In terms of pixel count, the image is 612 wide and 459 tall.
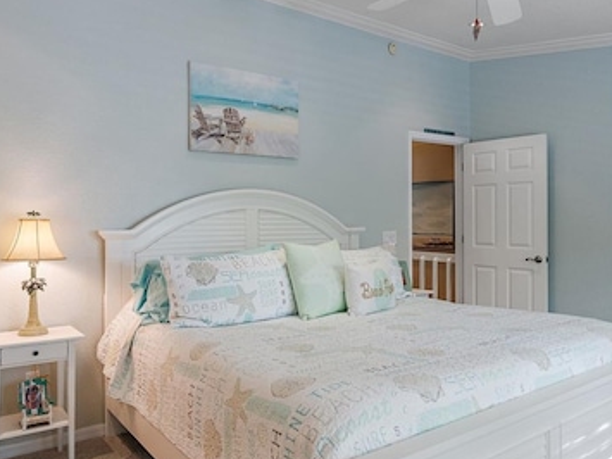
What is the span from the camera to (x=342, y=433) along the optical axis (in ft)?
5.00

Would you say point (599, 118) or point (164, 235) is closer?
point (164, 235)

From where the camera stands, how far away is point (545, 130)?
16.0 feet

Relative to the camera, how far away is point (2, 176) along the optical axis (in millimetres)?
2750

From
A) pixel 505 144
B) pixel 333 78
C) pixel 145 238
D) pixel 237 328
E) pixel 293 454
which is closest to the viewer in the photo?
pixel 293 454

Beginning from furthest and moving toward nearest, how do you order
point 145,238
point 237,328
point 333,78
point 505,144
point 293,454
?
point 505,144 > point 333,78 > point 145,238 > point 237,328 > point 293,454

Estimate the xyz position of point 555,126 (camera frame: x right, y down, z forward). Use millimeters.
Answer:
(2154, -892, 4818)

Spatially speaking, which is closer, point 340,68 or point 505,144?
point 340,68

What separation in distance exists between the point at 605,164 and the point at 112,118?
386 cm

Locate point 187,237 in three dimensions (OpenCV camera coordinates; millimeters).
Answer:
(-730, 45, 3325)

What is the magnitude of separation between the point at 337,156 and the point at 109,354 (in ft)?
7.29

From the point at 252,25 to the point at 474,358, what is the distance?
2.65m

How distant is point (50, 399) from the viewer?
9.62ft

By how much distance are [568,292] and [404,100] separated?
2.15m

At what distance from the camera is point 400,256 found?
464cm

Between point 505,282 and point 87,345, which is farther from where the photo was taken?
point 505,282

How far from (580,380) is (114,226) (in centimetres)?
243

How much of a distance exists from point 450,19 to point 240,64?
5.83ft

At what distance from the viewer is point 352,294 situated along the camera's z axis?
3.04 m

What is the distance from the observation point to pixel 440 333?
250 centimetres

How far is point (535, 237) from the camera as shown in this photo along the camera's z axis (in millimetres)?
4821

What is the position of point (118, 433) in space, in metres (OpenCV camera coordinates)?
(-1.07, 1.16, 3.12)

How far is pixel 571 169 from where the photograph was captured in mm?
4768
